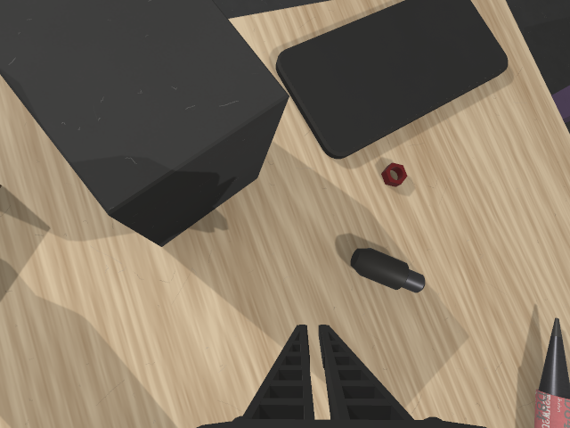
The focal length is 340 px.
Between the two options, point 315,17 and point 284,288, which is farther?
point 315,17

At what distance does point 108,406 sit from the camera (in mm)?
168

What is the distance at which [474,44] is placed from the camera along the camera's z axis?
0.245 meters

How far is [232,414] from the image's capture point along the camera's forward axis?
7.02 inches

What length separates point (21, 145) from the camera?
0.601 ft

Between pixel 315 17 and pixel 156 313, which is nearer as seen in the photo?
pixel 156 313

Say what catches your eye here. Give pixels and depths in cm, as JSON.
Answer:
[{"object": "phone", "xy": [388, 70], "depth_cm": 22.7}, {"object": "box", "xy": [144, 102], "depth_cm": 10.2}, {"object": "plug", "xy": [386, 270], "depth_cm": 19.1}, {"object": "marker", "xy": [553, 386], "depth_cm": 20.1}, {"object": "nut", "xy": [397, 170], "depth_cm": 22.0}]

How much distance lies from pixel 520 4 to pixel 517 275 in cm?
189.6

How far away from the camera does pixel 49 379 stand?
16.6 cm

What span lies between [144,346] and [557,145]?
306mm

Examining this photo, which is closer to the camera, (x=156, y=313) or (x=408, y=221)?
(x=156, y=313)

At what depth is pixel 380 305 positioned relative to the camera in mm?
204

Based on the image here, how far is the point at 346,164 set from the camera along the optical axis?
217 mm

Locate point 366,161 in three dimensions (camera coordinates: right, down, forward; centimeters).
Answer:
(5.2, -3.3, 22.0)

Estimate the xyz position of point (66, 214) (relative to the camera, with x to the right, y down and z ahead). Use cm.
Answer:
(-11.5, 0.0, 18.1)

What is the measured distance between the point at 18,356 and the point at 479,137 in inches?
11.80

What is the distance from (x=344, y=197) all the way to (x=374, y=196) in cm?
2.0

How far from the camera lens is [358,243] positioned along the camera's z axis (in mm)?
209
